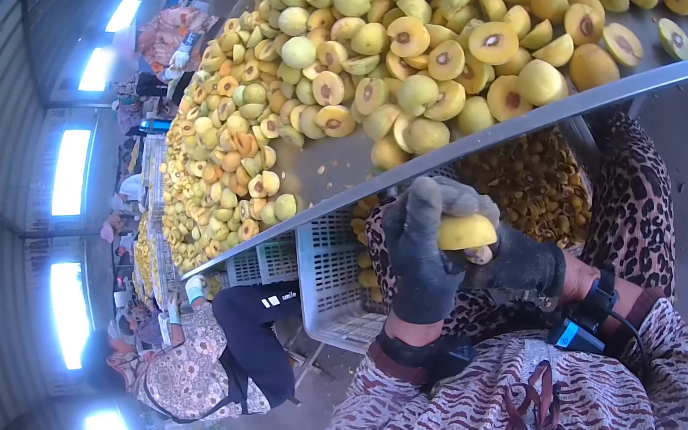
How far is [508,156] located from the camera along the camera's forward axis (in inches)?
24.56

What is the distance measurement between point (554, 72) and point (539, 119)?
6.9 centimetres

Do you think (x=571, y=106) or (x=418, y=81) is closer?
(x=571, y=106)

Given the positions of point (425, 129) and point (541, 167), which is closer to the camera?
point (425, 129)

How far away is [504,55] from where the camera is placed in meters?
0.263

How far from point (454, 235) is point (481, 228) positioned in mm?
24

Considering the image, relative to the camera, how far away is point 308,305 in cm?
82.7

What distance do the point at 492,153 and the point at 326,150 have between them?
0.428 m

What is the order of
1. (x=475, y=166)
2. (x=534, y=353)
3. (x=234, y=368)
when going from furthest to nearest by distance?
1. (x=234, y=368)
2. (x=475, y=166)
3. (x=534, y=353)

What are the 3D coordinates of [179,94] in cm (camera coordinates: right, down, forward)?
(-111.6, -82.3, 155.6)

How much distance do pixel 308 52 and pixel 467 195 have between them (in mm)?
411

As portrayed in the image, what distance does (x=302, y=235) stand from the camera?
32.84 inches

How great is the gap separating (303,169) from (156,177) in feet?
4.711

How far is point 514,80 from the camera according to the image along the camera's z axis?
281mm

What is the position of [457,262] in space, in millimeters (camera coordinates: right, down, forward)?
(102, 43, 240)

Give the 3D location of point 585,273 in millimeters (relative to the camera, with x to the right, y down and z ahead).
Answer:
(248, 57, 208)

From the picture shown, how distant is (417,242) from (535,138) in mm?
580

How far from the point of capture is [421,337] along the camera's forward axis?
260mm

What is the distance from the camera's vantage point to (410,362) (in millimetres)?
267

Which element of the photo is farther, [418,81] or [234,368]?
[234,368]

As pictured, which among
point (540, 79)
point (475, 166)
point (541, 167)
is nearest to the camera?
point (540, 79)

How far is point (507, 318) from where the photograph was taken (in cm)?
35.9

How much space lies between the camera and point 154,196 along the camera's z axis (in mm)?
1505
